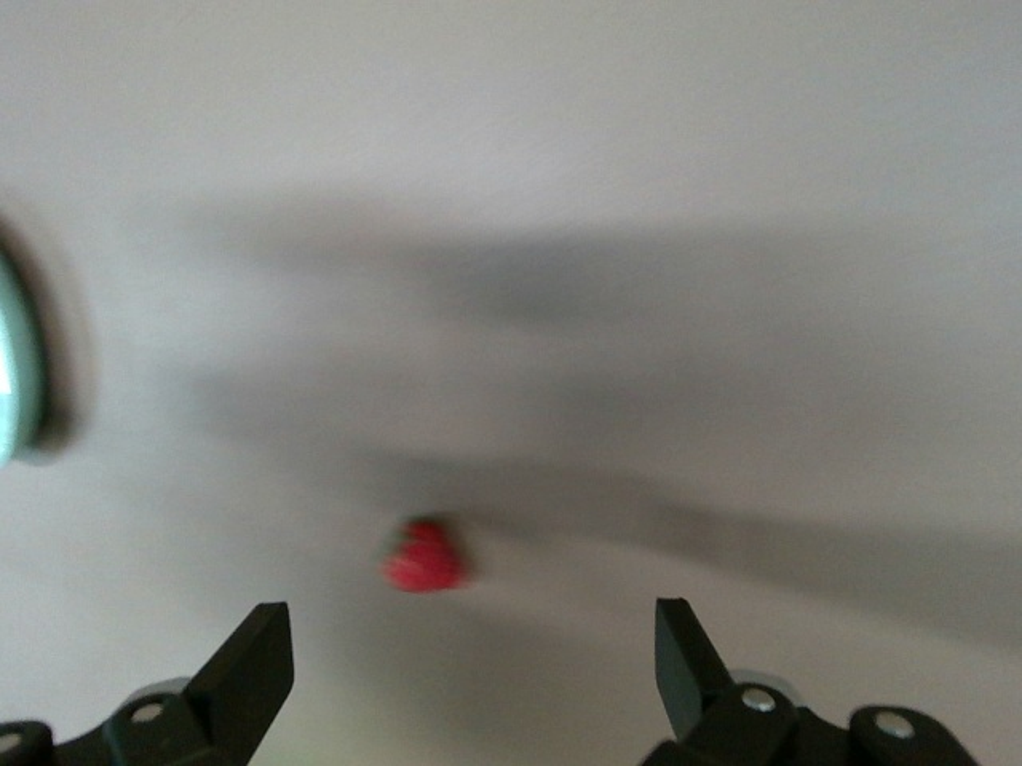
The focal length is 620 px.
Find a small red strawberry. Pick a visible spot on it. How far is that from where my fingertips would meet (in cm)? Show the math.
Where the fingertips would meet: pixel (474, 610), depth ≈ 16.4 cm
Small red strawberry: pixel (423, 562), depth ≈ 26.7 cm
Ahead = object depth - fingertip depth = 26.7 - 16.4 = 10.3 cm
Right of the fingertips ≈ -2.9 cm
Down from the fingertips ≈ 1.7 cm
Distance = sqrt(ahead^2 + right^2 + down^2) = sqrt(10.3^2 + (-2.9)^2 + 1.7^2) = 10.8 cm
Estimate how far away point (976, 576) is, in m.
0.180
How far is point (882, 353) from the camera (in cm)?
17.9
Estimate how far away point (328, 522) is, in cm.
31.4
